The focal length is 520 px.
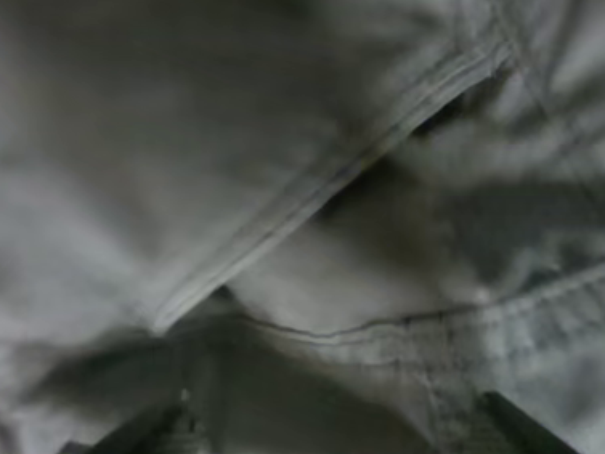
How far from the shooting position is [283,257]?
0.615 ft

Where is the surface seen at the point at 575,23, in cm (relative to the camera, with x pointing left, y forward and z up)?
(-7.1, 13.1, 5.3)

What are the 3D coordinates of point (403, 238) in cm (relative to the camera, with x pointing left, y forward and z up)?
(-3.5, 17.6, -0.4)

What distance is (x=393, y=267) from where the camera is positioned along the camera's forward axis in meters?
0.178

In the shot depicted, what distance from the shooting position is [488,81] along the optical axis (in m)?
0.145

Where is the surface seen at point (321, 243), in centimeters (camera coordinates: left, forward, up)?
(-0.7, 18.3, -0.6)

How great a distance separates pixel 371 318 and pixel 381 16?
9.8 cm

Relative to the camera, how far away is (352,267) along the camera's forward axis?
0.181 m

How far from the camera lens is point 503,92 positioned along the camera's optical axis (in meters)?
0.146

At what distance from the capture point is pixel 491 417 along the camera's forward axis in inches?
3.23

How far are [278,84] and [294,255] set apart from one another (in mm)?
60

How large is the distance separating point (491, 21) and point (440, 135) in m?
0.036

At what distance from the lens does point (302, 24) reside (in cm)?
15.1

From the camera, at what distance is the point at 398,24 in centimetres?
14.4

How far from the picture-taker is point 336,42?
0.496ft
